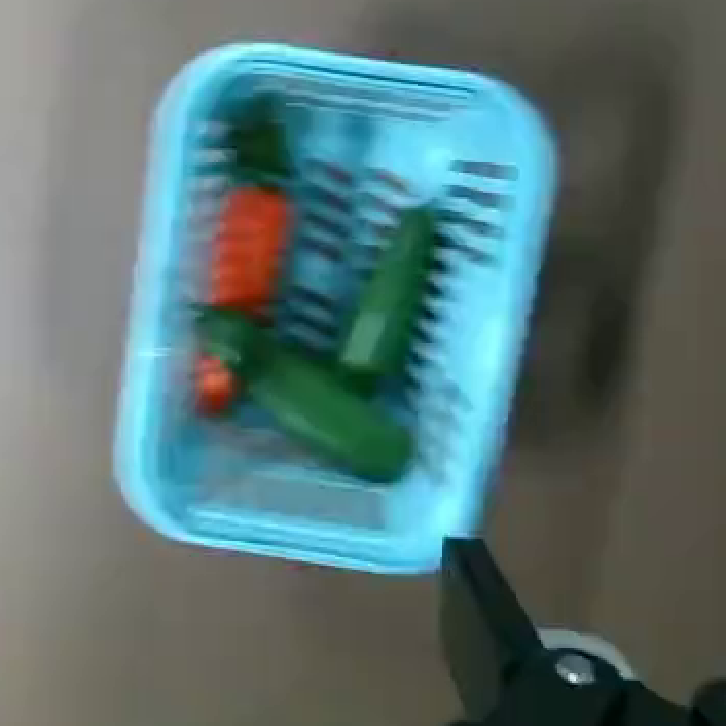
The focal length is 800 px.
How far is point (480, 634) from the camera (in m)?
0.12
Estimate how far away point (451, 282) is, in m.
0.51
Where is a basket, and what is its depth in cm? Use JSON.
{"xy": [387, 136], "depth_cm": 55.6}
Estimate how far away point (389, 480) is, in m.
0.52
